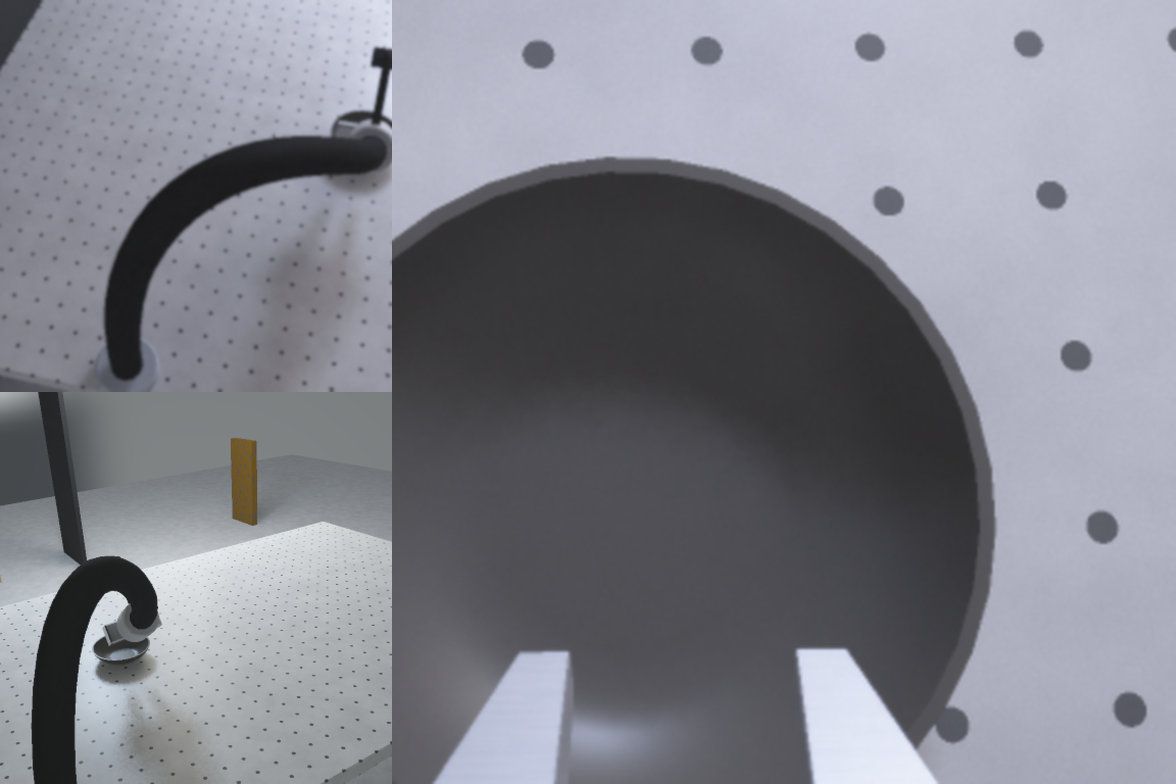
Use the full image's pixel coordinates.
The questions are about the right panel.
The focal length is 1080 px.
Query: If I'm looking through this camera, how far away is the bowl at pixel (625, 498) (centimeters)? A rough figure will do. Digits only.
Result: 21
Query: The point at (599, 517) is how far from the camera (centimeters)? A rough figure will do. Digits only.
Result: 21
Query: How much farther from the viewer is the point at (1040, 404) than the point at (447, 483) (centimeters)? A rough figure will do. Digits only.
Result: 3
